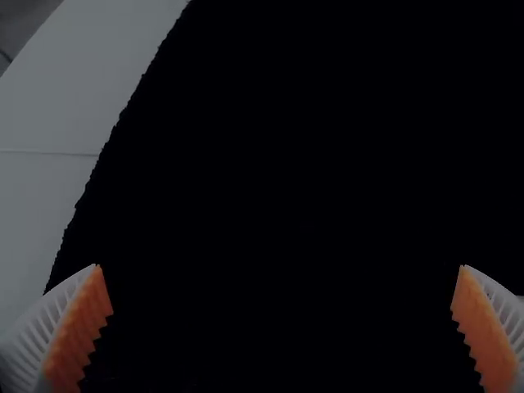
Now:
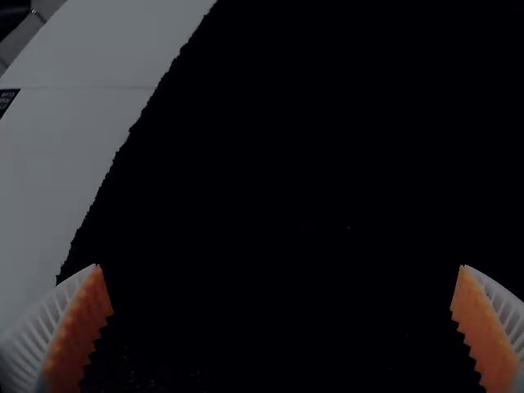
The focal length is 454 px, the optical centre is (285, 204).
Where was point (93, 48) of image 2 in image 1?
[43, 111]
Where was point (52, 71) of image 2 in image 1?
[7, 136]
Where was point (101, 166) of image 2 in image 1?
[54, 240]
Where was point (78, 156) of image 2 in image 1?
[33, 229]
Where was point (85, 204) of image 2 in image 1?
[42, 278]
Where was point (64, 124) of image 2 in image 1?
[19, 195]
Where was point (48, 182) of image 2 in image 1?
[9, 255]
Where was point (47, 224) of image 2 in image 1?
[11, 297]
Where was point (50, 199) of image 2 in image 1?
[12, 272]
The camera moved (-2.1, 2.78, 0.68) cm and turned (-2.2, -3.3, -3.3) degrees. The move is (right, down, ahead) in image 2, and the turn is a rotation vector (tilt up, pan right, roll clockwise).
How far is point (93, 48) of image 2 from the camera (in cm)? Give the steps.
In image 1: (43, 111)
Lens distortion: too large to triangulate
Depth by eye ≈ 32.8 cm
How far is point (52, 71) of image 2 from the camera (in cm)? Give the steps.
In image 1: (7, 136)
Lens distortion: too large to triangulate
Depth by eye ≈ 31.9 cm
